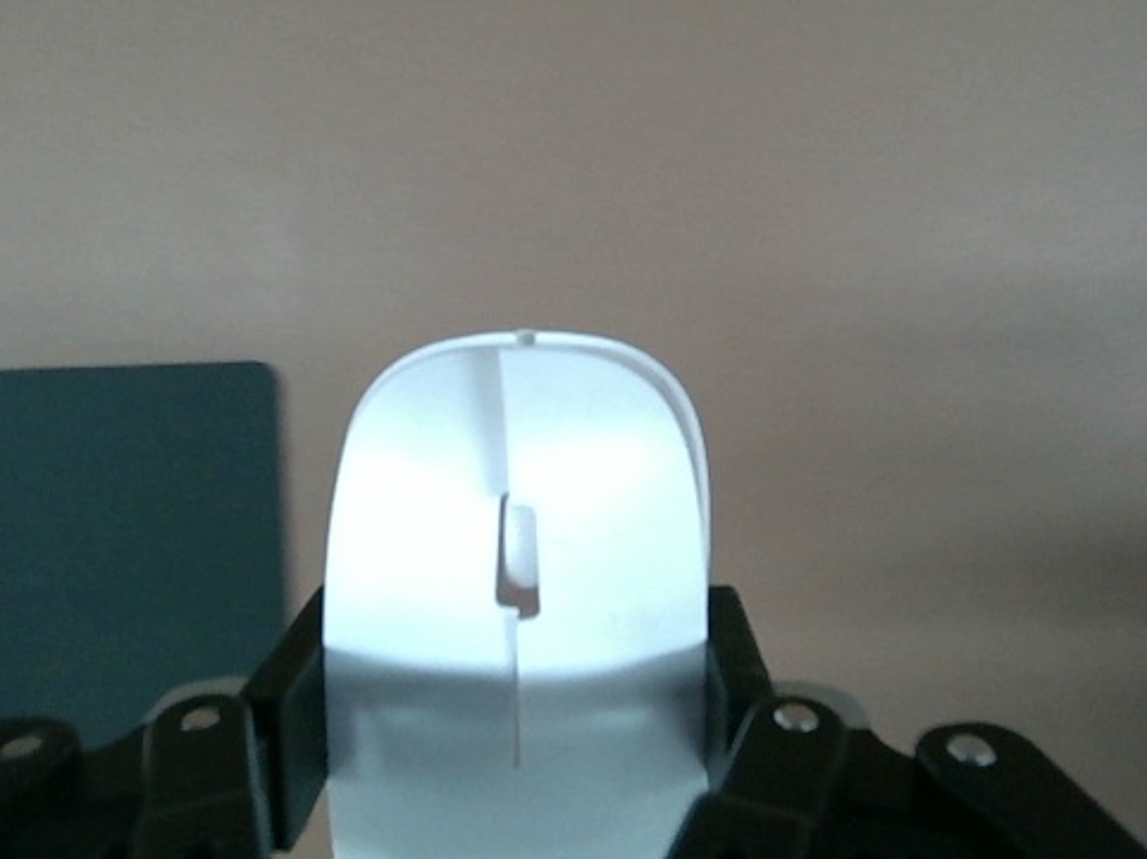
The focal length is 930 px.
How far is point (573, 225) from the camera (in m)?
0.39
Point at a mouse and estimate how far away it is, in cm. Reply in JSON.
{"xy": [513, 616], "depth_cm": 12.9}
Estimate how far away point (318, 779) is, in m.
0.14
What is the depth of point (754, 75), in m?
0.38
